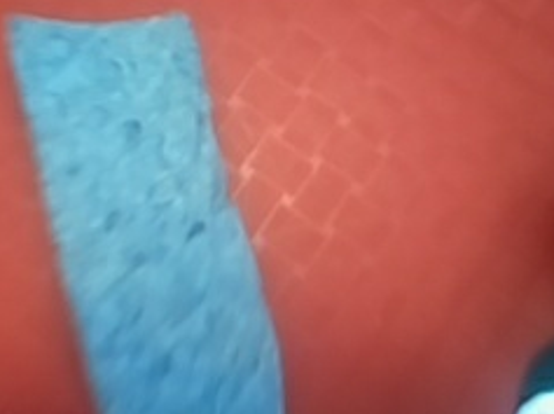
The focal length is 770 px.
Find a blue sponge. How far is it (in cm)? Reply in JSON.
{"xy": [160, 270], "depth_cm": 10.5}
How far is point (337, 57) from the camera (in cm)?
13.2
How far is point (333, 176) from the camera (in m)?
0.129
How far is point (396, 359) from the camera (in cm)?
12.5
